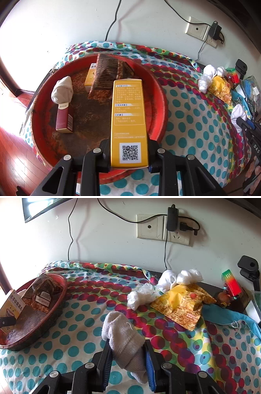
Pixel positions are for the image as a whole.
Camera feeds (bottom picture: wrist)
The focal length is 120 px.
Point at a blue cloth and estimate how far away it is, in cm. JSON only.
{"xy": [226, 314], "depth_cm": 24.8}
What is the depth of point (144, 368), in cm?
10.3
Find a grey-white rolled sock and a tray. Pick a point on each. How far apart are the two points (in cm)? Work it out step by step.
Grey-white rolled sock: pixel (122, 339), depth ≈ 10.4 cm
Tray: pixel (56, 306), depth ≈ 24.7 cm
Difference in the image plane ≈ 16.9 cm
Depth difference = 24.7 - 10.4 = 14.3 cm
Straight-line distance = √(difference in the image plane² + depth difference²) = √(16.9² + 14.3²) = 22.1 cm
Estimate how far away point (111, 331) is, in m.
0.107
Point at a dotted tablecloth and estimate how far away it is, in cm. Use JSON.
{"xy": [82, 335], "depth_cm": 23.6}
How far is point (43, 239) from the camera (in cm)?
44.8
